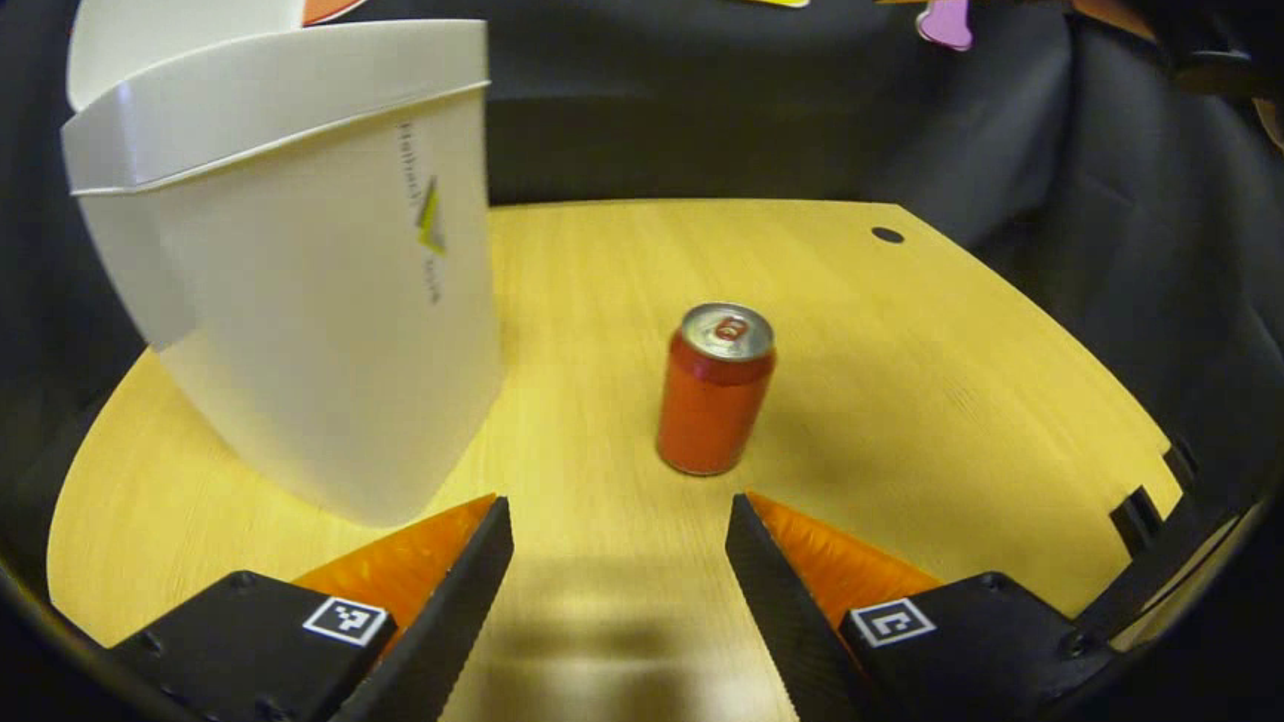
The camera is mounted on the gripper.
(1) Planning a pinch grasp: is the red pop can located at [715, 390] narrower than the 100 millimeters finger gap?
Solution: yes
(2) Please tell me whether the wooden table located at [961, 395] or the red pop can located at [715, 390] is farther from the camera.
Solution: I'd go with the wooden table.
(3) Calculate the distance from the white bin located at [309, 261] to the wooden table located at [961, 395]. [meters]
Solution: ~0.484 meters
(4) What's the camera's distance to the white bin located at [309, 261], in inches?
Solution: It's 5.6 inches away.
